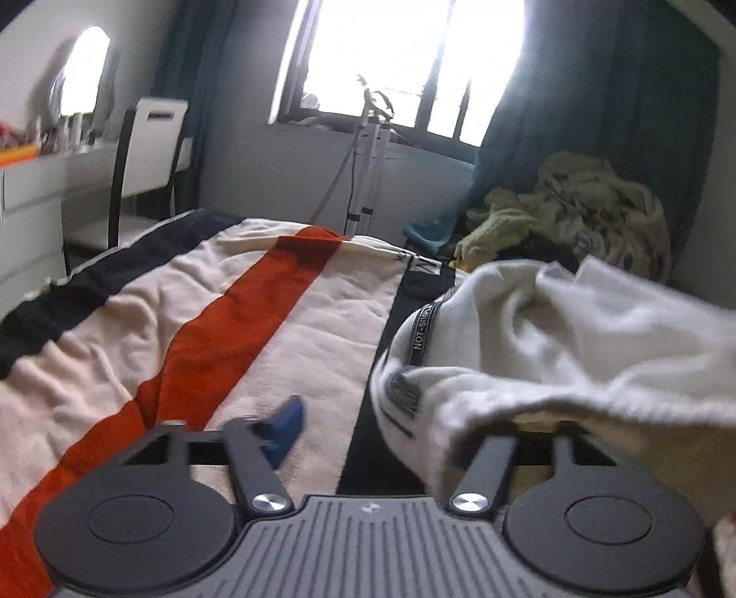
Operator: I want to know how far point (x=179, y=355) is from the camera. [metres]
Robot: 0.319m from the camera.
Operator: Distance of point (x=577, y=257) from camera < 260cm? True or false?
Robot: true
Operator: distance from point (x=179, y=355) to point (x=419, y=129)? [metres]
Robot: It's about 1.669m.
